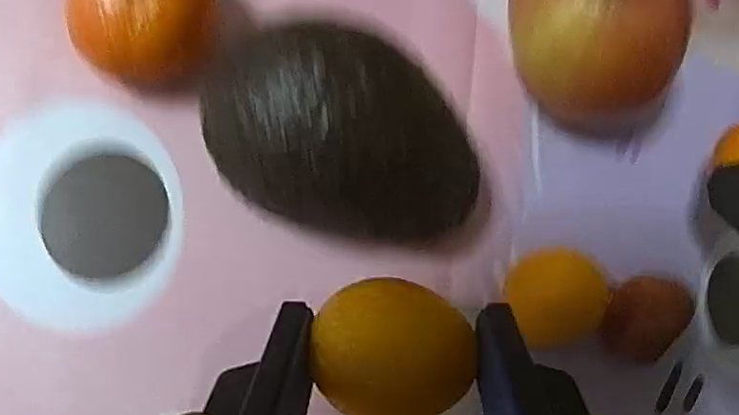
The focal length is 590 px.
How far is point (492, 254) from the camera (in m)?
0.19
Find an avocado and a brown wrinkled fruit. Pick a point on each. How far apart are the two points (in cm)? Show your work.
Avocado: pixel (323, 124), depth ≈ 13.0 cm
Brown wrinkled fruit: pixel (646, 318), depth ≈ 17.5 cm
Difference across the image ≈ 11.5 cm
Depth difference = 17.5 − 13.0 = 4.5 cm
Straight-line distance = √(difference across the image² + depth difference²) = √(11.5² + 4.5²) = 12.3 cm
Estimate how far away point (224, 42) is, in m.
0.18
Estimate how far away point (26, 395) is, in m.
0.14
